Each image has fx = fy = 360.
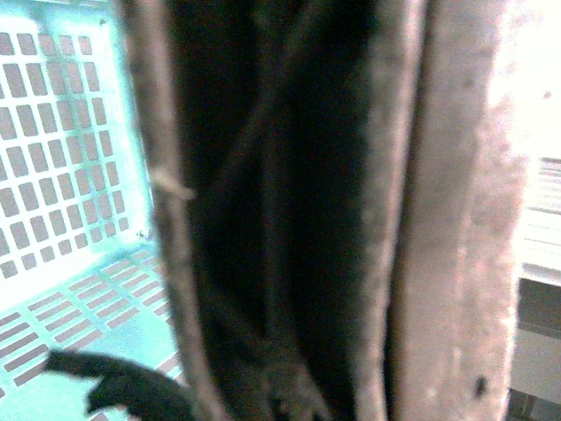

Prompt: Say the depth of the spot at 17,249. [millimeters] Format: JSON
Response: {"estimate_mm": 267}

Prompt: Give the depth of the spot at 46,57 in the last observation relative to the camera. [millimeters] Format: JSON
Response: {"estimate_mm": 250}

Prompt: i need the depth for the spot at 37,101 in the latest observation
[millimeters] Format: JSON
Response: {"estimate_mm": 252}

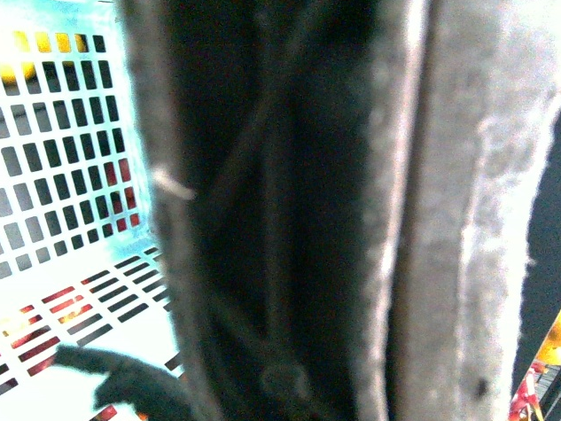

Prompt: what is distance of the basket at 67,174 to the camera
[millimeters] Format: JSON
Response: {"estimate_mm": 286}

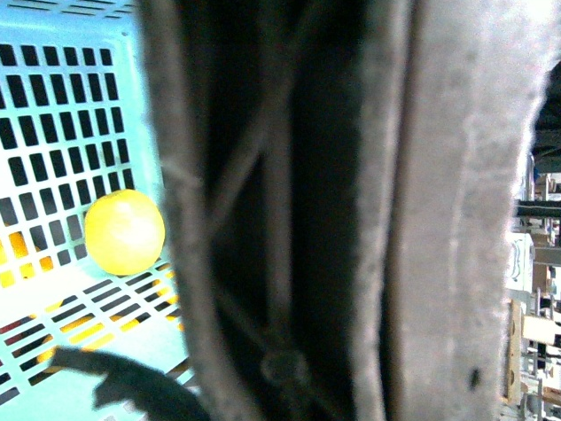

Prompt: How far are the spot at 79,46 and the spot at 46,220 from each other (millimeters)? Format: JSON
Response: {"estimate_mm": 140}

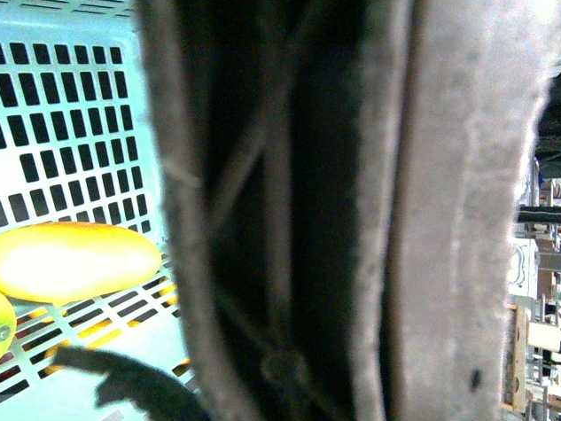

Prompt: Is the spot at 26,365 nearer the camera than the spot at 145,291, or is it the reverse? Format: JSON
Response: {"estimate": "spot at 26,365"}

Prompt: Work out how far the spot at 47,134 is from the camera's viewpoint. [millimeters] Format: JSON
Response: {"estimate_mm": 256}

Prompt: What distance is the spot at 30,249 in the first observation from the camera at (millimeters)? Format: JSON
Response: {"estimate_mm": 275}

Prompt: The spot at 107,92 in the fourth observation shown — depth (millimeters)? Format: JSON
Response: {"estimate_mm": 285}

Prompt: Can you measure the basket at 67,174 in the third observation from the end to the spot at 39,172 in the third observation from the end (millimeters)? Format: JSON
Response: {"estimate_mm": 20}

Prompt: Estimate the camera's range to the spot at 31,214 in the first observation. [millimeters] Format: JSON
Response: {"estimate_mm": 269}

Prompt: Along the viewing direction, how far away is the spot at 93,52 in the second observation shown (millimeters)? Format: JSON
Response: {"estimate_mm": 275}

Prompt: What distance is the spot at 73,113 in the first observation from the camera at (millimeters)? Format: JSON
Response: {"estimate_mm": 274}

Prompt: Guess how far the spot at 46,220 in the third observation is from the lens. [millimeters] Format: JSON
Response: {"estimate_mm": 285}

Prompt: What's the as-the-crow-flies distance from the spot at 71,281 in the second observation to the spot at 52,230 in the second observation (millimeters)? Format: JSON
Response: {"estimate_mm": 47}

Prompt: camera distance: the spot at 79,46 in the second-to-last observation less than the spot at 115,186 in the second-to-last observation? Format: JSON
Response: {"estimate": true}

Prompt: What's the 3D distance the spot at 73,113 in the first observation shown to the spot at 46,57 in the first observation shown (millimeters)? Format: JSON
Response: {"estimate_mm": 41}

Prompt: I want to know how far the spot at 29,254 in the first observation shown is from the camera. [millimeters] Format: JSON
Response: {"estimate_mm": 275}

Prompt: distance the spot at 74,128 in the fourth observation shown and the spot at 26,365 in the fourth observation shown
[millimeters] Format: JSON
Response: {"estimate_mm": 172}

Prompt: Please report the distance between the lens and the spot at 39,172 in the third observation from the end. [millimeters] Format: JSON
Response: {"estimate_mm": 272}

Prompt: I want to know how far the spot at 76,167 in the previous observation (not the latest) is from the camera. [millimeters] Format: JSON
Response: {"estimate_mm": 295}

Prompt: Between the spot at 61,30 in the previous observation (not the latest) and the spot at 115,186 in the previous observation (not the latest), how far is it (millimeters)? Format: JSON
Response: {"estimate_mm": 128}

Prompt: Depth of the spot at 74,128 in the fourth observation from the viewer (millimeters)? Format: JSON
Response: {"estimate_mm": 272}

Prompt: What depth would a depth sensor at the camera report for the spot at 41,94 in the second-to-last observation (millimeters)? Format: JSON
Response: {"estimate_mm": 269}

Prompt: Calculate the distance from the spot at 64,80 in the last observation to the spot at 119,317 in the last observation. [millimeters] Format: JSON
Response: {"estimate_mm": 183}

